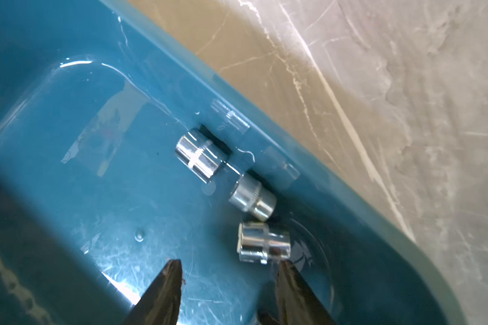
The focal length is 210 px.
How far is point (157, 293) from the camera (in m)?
0.07
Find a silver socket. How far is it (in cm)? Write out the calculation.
Location: (254, 200)
Opposite edges: (235, 186), (273, 211)
Size in the image = √((273 - 235)² + (211 - 186)²) = 45 px
Physical size ≈ 2.3 cm
Distance from the camera = focal length · physical size / size in the image = 210 · 2.3 / 45 = 10.7 cm
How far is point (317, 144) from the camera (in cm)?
13.0
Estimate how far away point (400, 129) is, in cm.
12.8
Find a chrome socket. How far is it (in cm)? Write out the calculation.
Location: (199, 153)
Opposite edges: (181, 137), (217, 170)
Size in the image = √((217 - 181)² + (170 - 137)²) = 49 px
Physical size ≈ 2.6 cm
Distance from the camera = focal length · physical size / size in the image = 210 · 2.6 / 49 = 11.1 cm
